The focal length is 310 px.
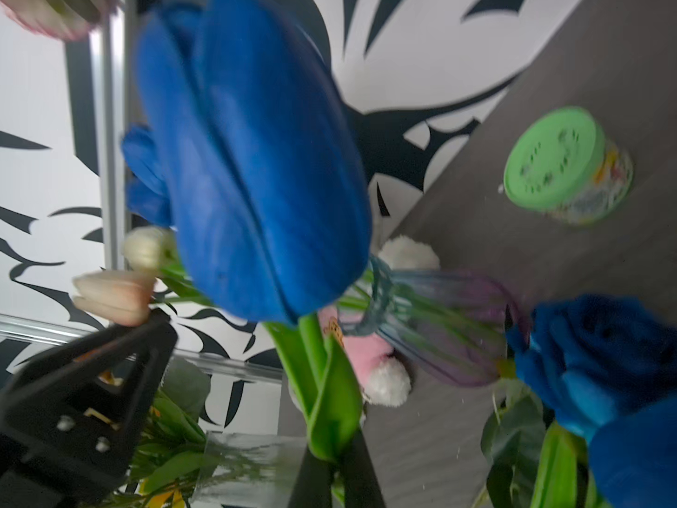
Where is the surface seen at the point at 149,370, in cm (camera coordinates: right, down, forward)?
(-11.4, 6.6, 19.3)

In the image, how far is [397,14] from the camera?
0.34m

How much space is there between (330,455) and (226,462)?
0.35 metres

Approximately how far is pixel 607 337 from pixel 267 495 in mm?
388

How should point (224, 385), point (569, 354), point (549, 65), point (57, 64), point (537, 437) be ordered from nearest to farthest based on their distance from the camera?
point (569, 354)
point (537, 437)
point (549, 65)
point (57, 64)
point (224, 385)

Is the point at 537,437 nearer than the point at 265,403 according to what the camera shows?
Yes

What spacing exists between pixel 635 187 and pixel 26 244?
32.27 inches

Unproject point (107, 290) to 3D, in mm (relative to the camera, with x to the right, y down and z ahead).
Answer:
(-148, 22, 208)

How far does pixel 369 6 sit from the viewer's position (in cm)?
33.8

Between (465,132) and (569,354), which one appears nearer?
(569,354)

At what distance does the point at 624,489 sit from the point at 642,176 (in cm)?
20.3

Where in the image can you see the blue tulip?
(252, 174)

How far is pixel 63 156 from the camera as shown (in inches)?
17.81

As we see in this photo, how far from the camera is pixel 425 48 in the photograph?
36.0 cm

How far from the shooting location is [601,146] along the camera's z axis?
0.20 meters

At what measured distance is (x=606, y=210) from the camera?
8.44 inches

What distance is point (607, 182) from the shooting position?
0.664 ft

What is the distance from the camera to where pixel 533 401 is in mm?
167
